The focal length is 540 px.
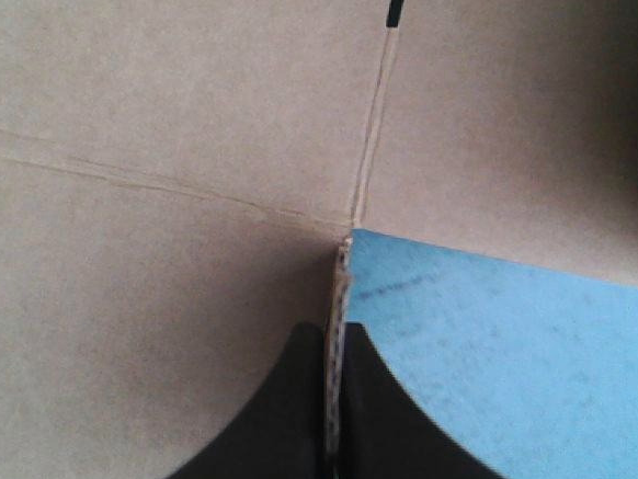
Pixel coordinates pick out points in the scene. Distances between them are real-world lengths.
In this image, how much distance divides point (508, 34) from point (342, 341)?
144 millimetres

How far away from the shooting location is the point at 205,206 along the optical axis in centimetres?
18.3

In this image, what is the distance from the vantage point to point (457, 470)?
0.222 feet

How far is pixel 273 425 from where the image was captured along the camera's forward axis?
0.262 ft

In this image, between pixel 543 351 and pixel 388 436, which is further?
pixel 543 351

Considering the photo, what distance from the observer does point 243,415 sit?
0.083 m

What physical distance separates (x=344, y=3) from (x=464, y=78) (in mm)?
50

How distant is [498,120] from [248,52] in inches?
3.66

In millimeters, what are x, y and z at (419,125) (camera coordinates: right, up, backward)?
(36, 41, -193)

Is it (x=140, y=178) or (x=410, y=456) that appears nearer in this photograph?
(x=410, y=456)

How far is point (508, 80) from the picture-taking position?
0.647 feet

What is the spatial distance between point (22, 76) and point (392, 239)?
0.135 metres

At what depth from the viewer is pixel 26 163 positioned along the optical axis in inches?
6.92

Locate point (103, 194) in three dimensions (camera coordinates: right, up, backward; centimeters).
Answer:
(-7.1, 1.5, -17.9)

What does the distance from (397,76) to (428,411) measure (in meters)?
0.124

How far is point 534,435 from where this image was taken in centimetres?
21.6

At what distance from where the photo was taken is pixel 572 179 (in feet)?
0.669

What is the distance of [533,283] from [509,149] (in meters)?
0.052

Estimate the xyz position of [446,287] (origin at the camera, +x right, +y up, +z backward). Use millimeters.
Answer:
(48, -18, -203)

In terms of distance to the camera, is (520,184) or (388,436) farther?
(520,184)

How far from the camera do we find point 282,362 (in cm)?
10.0
